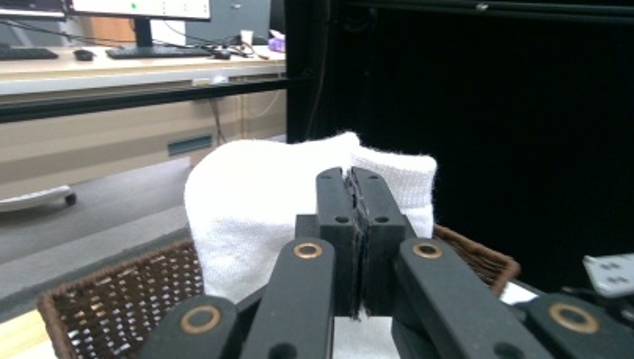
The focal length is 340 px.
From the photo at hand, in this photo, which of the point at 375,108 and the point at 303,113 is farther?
the point at 303,113

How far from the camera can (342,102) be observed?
135.2 cm

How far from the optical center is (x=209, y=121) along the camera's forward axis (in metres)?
1.567

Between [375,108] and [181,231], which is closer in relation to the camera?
[375,108]

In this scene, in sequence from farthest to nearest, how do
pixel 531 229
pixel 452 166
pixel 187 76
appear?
pixel 187 76
pixel 452 166
pixel 531 229

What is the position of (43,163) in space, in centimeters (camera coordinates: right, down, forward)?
(-97.8, -5.6, 118.7)

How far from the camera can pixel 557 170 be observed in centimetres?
83.6

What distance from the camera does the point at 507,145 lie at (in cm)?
91.0

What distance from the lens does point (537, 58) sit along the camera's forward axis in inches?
32.03

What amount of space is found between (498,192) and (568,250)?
213 mm

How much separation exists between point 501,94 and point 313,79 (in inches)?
28.10

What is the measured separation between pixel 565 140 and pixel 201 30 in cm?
224.0

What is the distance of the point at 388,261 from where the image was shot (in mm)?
82

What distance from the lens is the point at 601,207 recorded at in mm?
791

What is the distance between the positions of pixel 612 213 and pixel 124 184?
2.072 m

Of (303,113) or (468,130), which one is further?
(303,113)

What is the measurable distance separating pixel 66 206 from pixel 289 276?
2001mm

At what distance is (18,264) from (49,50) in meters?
0.836

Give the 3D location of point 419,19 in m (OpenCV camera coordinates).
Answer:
(0.308, -0.481, 1.021)

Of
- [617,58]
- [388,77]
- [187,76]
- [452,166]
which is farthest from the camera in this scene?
[187,76]

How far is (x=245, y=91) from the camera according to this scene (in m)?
1.265

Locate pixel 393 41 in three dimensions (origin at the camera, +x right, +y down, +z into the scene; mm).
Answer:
(247, -451, 1110)

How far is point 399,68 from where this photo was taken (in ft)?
3.649
